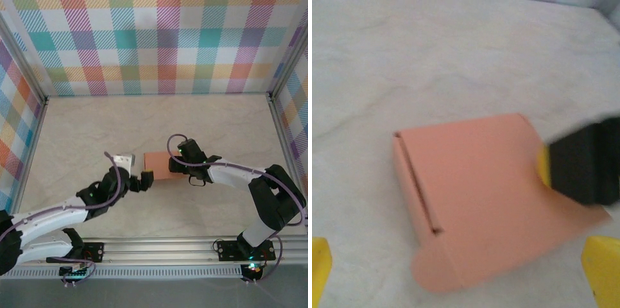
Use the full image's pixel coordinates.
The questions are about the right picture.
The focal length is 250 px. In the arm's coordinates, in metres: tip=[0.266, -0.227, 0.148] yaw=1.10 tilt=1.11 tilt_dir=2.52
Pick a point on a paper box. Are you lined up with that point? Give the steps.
Paper box: at (477, 186)
Spot straight below the gripper: (406, 296)
Gap right in the image ≈ 0.043 m
Gap up in the image ≈ 0.075 m
Image right, in the arm's axes = (cos(yaw), sin(yaw)) = (cos(1.10), sin(1.10)) = (0.454, 0.891)
Image up, in the arm's axes = (-sin(yaw), cos(yaw)) = (-0.891, 0.454)
Move = gap right * image right + gap up * image up = 0.043 * (0.454, 0.891) + 0.075 * (-0.891, 0.454) = (-0.047, 0.072) m
Goal = tip + move = (0.266, -0.227) + (-0.047, 0.072) = (0.219, -0.155) m
Distance to move = sqrt((-0.047)^2 + 0.072^2) = 0.086 m
Lined up (within 0.02 m)? 0.086 >= 0.02, so no
